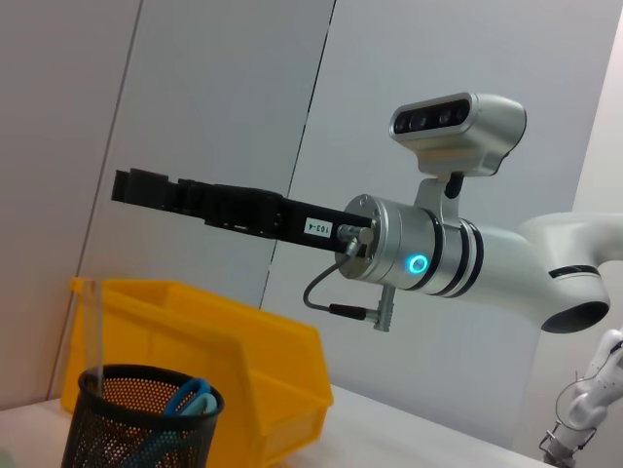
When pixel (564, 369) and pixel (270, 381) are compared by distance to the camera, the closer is pixel (270, 381).
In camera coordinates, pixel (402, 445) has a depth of 672 mm.
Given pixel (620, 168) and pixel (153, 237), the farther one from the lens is pixel (620, 168).
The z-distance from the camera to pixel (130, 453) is 307 mm.
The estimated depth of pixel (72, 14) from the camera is 484 mm.
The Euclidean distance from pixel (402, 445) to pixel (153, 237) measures 361 mm.
